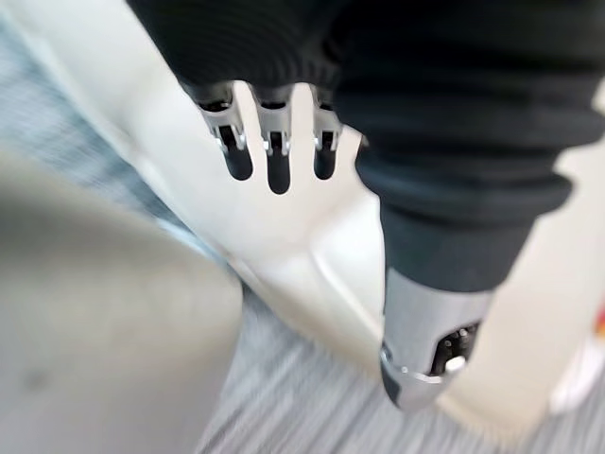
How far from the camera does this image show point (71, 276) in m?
0.161

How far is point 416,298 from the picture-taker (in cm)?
6.4

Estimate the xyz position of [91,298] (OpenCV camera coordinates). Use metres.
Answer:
(-0.127, 0.037, 0.165)

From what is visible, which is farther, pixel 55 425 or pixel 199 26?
pixel 55 425

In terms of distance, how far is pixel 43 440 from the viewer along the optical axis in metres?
0.143

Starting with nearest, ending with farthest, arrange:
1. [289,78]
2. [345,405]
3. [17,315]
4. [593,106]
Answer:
[593,106] → [289,78] → [17,315] → [345,405]

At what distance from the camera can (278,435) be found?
596 millimetres

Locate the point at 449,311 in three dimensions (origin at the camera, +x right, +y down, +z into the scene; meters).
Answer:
(0.030, 0.017, 0.062)

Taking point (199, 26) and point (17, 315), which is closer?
point (199, 26)

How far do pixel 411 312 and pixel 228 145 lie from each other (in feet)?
0.424

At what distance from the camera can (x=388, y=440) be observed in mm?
699

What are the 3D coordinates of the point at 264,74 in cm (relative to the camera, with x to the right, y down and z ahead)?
(-1.2, -4.0, 7.2)

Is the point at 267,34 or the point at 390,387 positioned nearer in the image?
the point at 267,34

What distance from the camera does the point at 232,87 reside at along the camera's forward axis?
114mm

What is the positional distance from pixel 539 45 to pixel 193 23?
0.208ft

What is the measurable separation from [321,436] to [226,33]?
0.751m

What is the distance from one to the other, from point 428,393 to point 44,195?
0.209 meters

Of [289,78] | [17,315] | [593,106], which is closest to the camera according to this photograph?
[593,106]

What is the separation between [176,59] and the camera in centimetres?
7.5

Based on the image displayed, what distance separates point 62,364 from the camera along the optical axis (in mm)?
151

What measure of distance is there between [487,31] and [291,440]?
735mm

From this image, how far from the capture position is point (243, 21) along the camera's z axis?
0.058m

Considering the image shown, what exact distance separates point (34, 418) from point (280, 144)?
0.619ft
